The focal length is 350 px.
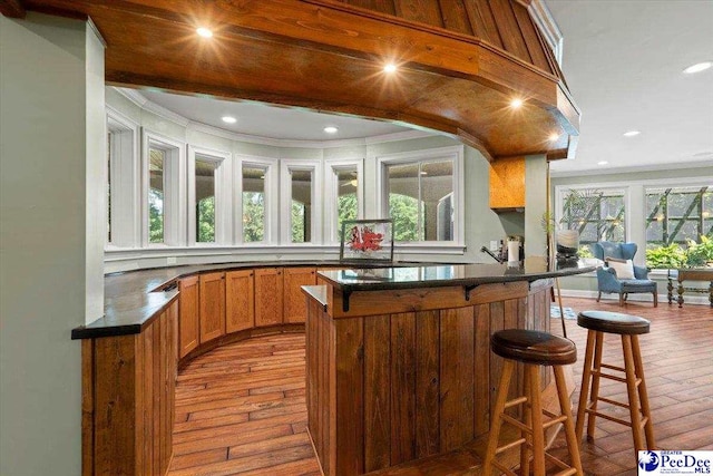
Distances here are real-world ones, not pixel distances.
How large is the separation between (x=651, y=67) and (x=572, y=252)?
1.67m

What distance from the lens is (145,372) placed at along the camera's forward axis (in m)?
1.49

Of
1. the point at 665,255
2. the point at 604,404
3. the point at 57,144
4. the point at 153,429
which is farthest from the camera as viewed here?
the point at 665,255

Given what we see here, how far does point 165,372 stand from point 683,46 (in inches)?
162

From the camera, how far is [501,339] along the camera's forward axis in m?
1.63

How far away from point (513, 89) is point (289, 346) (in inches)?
134

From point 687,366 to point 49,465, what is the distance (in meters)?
4.93

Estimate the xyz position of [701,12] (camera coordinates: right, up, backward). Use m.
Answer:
(2.15, 1.40, -2.20)

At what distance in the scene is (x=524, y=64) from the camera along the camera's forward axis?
2033mm

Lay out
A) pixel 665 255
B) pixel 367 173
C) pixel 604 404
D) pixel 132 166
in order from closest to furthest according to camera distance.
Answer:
pixel 604 404 < pixel 132 166 < pixel 367 173 < pixel 665 255

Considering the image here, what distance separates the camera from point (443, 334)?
1.96 m

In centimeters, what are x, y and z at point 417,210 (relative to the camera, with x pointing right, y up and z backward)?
(85, 39, -491)

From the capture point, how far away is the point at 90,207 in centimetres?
139

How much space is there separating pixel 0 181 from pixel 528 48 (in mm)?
2670

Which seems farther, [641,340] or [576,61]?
[641,340]

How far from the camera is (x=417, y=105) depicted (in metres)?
2.40

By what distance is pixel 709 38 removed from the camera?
2486mm

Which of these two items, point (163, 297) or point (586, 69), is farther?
point (586, 69)

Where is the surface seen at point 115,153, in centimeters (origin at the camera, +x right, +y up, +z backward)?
(-241, 85, -352)

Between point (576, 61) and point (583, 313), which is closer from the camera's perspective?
point (583, 313)

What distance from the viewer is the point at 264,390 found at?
9.48 feet

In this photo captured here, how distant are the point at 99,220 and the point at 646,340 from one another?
5.63m

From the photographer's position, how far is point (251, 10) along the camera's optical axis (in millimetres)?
1435
